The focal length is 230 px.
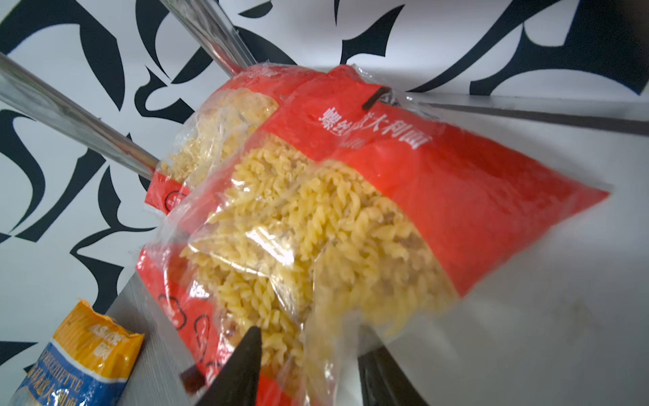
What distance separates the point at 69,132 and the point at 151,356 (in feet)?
0.883

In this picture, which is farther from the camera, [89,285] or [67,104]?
[89,285]

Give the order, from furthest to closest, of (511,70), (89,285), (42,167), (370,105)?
(89,285) → (42,167) → (511,70) → (370,105)

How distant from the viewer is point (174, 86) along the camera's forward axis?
430 mm

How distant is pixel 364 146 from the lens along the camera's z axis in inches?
4.49

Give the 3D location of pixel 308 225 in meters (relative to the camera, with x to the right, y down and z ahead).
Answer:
(-0.001, 0.009, 0.106)

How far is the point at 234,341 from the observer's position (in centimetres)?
10.4

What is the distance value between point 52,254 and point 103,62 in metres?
0.318

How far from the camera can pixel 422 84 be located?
0.953 ft

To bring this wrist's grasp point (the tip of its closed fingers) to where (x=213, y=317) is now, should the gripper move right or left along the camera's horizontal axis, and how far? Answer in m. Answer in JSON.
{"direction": "left", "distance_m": 0.047}

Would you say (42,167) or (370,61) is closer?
(370,61)

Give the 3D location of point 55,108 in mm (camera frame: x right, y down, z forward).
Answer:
(-228, -82, 203)

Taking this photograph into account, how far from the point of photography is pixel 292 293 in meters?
0.100

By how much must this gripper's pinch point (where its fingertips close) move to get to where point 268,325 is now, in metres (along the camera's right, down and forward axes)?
(-0.017, -0.001, 0.005)

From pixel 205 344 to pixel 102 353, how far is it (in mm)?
309

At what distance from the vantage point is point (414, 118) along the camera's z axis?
12.0cm

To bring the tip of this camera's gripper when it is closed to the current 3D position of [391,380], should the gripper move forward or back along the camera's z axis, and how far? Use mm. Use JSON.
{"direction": "back", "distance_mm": 32}

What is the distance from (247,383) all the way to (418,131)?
0.120 m

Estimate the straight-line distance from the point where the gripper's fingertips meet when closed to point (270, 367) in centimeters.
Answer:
2.0

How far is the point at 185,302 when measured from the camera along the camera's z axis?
12.5 centimetres

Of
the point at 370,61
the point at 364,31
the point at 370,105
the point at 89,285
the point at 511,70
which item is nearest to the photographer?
the point at 370,105

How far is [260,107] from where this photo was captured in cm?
18.5

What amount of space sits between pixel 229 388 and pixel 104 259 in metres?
0.543

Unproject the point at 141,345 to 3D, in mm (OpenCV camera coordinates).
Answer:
(-239, 186, 321)

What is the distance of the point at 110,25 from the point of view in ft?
1.151

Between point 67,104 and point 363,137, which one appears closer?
point 363,137

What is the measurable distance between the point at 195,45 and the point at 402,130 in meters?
0.482
